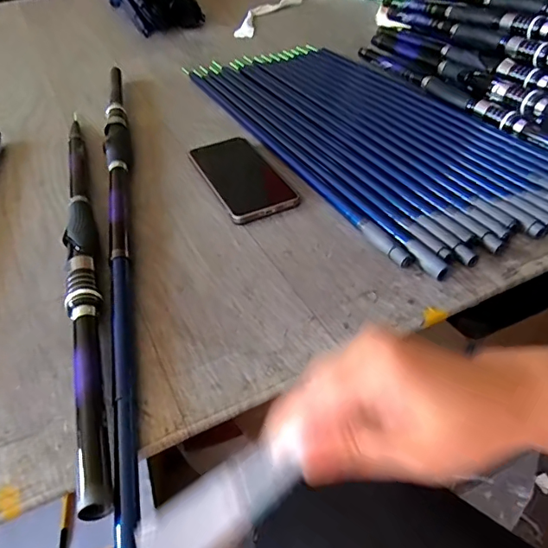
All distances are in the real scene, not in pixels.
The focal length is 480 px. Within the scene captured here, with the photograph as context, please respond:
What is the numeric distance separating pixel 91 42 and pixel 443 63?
2.350ft

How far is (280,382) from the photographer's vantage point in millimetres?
345

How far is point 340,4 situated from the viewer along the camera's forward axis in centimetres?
114.0

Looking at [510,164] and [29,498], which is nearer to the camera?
[29,498]

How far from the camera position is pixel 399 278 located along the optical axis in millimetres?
413

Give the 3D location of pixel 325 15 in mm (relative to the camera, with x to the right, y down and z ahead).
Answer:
(116, -586, 1096)

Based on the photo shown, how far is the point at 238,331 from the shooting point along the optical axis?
0.381 m

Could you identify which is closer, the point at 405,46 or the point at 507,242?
the point at 507,242

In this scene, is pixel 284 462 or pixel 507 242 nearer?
pixel 284 462

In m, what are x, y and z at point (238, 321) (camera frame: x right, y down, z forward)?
(-0.028, 0.038, 0.389)

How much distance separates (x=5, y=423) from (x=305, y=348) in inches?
8.56

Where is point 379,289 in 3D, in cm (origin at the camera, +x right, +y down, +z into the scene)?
(8.9, 1.3, 40.5)

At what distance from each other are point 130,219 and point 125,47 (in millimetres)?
620

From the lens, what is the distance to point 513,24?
0.635 m

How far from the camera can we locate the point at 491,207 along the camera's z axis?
464 mm

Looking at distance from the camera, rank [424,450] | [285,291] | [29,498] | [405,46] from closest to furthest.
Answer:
[424,450], [29,498], [285,291], [405,46]

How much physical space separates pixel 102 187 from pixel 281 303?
270 mm

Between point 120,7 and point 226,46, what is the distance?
1.390 feet

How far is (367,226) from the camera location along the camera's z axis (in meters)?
0.458

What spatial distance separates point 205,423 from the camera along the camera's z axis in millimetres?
328

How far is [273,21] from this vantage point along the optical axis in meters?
1.029

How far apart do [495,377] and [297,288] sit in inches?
7.91

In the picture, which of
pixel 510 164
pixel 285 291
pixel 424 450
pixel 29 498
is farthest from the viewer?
pixel 510 164
